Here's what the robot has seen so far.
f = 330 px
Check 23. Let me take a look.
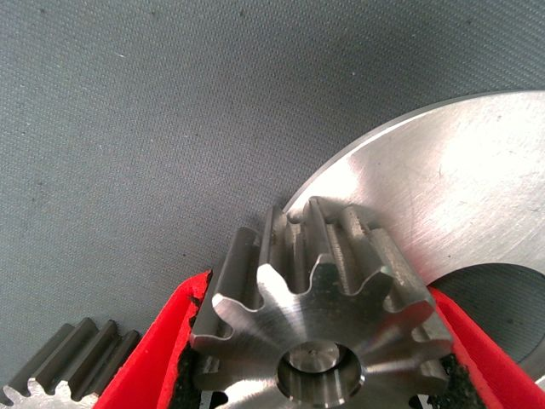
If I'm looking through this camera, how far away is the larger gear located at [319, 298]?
Estimated at 0.06 meters.
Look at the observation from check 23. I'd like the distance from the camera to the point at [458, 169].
Close to 0.08 meters.
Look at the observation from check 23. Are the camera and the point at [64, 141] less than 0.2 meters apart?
Yes.
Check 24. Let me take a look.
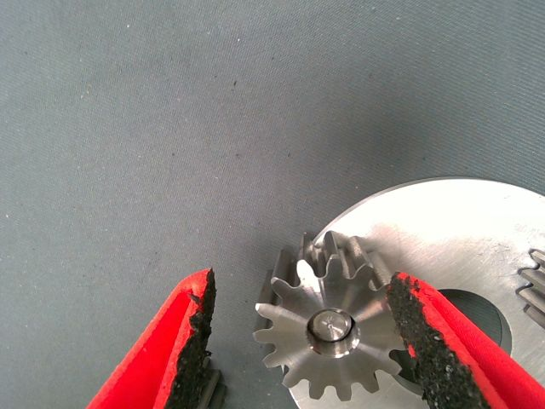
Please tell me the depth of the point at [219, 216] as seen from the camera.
Somewhere near 0.13 meters.
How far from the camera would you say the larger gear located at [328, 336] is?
0.10 meters, roughly.
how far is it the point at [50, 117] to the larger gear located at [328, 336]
~0.12 meters
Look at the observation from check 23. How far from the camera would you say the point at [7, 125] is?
The depth is 0.09 meters.
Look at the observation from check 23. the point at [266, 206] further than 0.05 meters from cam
Yes.
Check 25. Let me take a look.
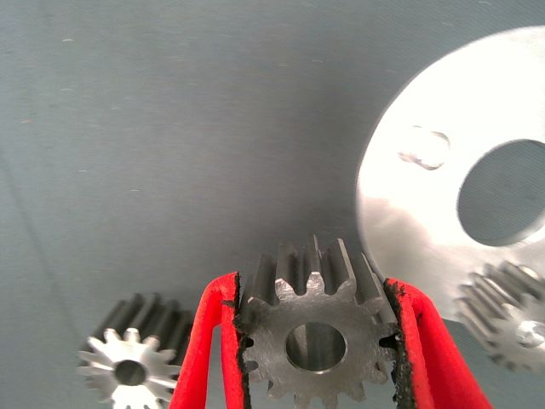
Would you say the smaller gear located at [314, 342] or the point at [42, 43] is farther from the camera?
The point at [42, 43] is more distant.
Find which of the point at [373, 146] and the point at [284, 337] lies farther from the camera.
That's the point at [373, 146].
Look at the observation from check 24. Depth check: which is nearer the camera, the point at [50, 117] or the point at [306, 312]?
The point at [306, 312] is closest.
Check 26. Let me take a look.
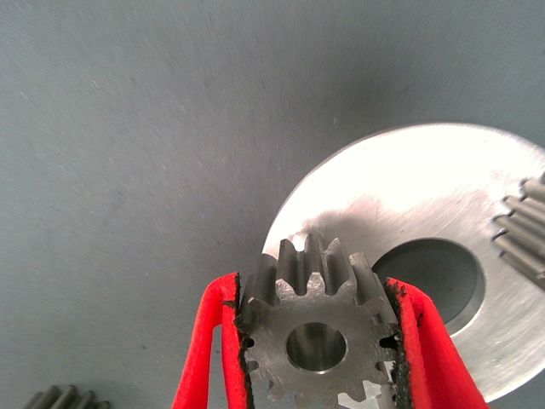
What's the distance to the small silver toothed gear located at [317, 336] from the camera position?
0.09 meters.
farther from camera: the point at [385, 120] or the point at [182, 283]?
The point at [182, 283] is further.
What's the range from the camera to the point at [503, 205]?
Roughly 0.13 meters.
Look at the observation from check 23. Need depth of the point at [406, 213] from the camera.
Roughly 0.09 meters from the viewpoint.
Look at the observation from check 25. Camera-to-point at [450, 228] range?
0.16 meters, roughly.
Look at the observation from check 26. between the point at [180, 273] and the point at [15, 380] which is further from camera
The point at [15, 380] is deeper.
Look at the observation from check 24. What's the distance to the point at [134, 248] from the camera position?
Depth: 0.13 meters.
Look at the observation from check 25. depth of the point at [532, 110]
Close to 0.14 meters.
